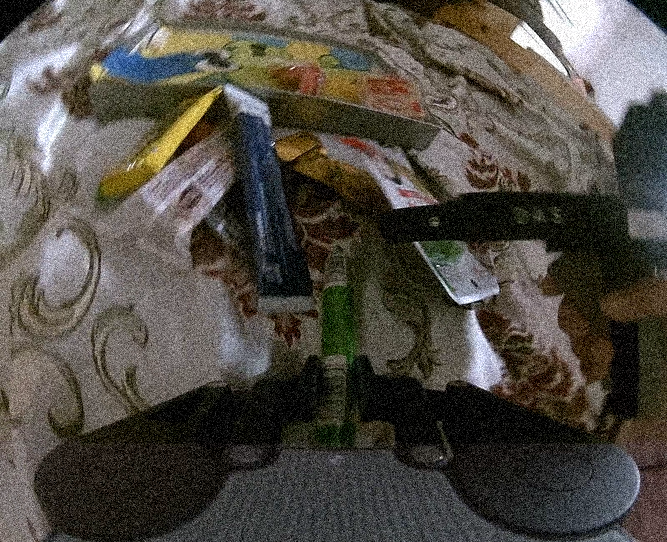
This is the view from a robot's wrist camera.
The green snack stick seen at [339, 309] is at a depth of 0.151 m.
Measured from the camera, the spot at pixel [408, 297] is 0.209 m away.
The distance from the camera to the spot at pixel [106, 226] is 0.122 m.
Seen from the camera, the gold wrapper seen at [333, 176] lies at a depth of 0.230 m.
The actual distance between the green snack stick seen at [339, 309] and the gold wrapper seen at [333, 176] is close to 0.126 m.
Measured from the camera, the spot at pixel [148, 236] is 0.128 m away.
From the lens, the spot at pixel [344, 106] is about 0.244 m away.
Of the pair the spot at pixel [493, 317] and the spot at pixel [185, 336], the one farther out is the spot at pixel [493, 317].
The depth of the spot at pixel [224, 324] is 0.139 m.
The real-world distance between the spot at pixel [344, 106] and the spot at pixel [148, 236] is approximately 0.205 m.
